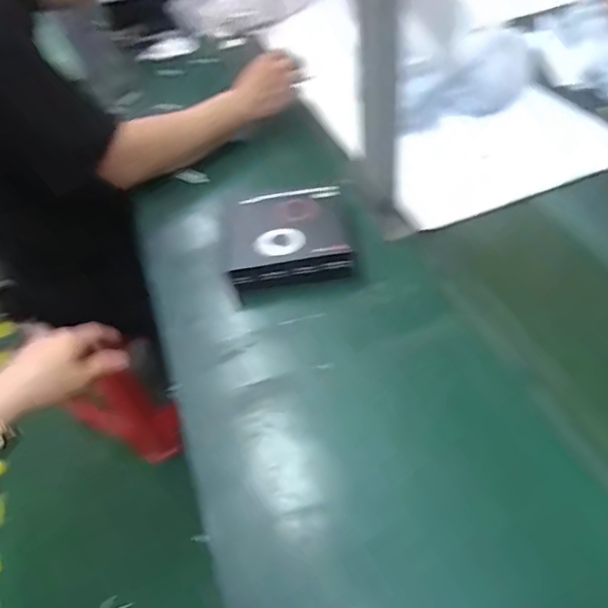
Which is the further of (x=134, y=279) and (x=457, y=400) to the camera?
(x=134, y=279)

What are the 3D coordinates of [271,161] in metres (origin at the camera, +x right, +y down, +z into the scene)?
(-0.053, -0.248, 0.865)

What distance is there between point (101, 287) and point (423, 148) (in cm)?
84.3

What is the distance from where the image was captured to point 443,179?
0.792 m

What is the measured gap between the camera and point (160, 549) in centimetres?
105.9

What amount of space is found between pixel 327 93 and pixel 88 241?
79.8 centimetres

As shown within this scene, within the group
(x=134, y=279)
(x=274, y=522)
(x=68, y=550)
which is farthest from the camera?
(x=134, y=279)

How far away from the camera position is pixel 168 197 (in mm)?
774

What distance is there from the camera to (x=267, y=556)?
37.6cm

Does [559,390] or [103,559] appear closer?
[559,390]

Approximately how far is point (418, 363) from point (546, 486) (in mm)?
196

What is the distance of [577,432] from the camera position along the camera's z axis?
48.7 cm

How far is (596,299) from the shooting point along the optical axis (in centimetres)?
49.3

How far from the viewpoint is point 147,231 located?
28.73 inches

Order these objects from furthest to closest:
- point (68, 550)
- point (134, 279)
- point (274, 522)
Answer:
point (134, 279) → point (68, 550) → point (274, 522)

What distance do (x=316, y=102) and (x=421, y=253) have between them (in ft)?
3.152

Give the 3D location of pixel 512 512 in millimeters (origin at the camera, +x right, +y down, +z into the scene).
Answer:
(226, 227, 484)

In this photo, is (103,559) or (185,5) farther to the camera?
(185,5)

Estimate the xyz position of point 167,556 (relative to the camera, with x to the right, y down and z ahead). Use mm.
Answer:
(-300, 562, 1059)

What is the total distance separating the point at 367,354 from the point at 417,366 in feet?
0.179

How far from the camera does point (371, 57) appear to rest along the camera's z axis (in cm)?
49.5

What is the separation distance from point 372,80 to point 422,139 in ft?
0.884

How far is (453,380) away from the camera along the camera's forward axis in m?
0.500
